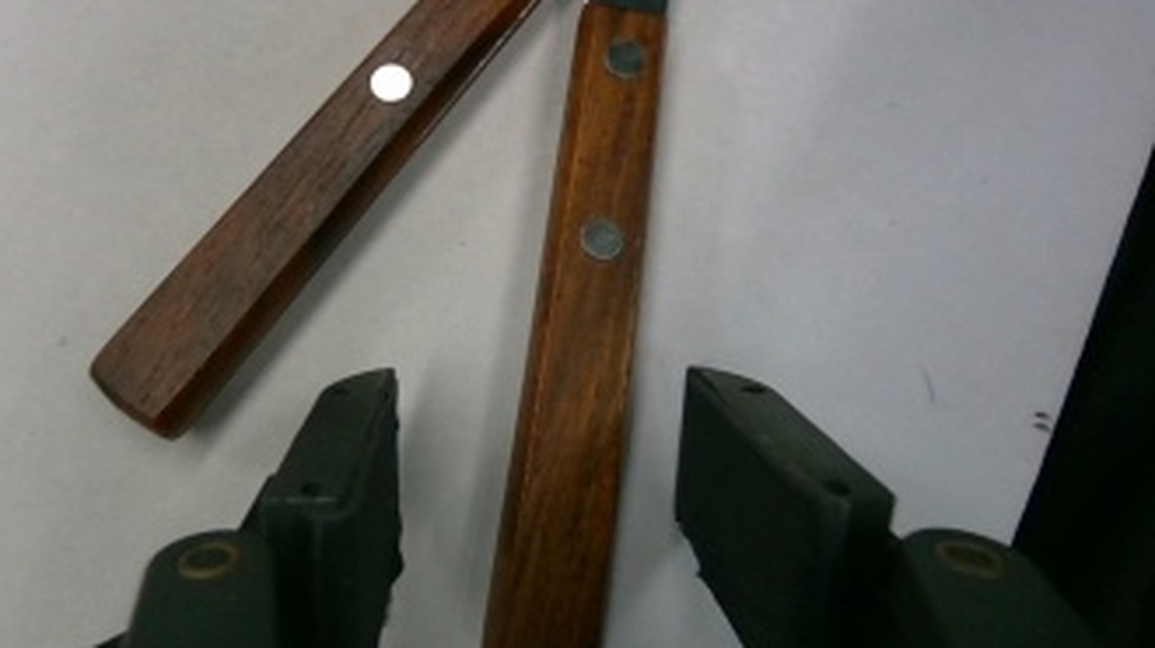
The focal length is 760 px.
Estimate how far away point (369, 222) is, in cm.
12.1
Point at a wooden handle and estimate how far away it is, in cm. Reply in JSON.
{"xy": [166, 362], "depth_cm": 10.9}
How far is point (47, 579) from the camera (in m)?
0.115
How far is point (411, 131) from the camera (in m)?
0.114
